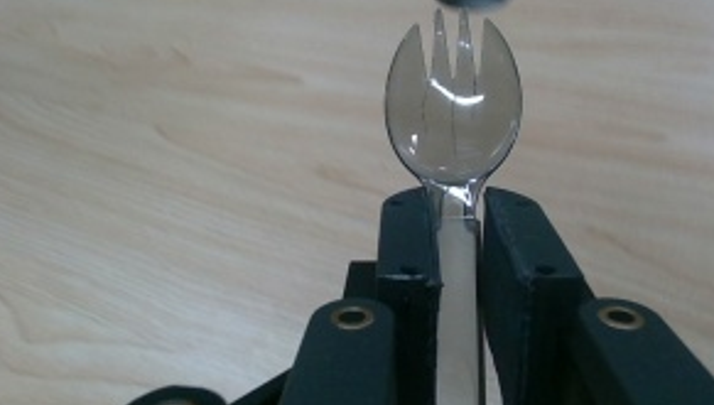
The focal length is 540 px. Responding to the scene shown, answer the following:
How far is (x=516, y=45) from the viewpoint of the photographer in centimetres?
27.1

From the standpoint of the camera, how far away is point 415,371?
7.9 cm

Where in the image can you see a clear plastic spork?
[455, 114]

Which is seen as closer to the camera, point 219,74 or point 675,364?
point 675,364

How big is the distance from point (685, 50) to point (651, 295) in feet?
0.466

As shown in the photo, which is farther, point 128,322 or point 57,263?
point 57,263

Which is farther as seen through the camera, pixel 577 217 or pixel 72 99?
pixel 72 99

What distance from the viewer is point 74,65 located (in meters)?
0.322

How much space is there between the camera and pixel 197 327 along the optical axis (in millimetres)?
205

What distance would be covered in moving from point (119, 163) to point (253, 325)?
11.8 cm

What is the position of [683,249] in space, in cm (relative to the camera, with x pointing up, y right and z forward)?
(-1.7, 12.2, 18.7)

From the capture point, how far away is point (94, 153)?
27.3cm

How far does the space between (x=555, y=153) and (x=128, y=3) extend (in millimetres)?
286

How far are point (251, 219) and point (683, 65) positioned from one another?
0.216 meters

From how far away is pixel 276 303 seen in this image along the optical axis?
0.672 feet

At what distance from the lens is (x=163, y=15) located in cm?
34.0

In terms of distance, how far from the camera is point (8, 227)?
25.2cm

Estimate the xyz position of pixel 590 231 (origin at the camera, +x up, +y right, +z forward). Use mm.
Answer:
(-11, 90, 199)
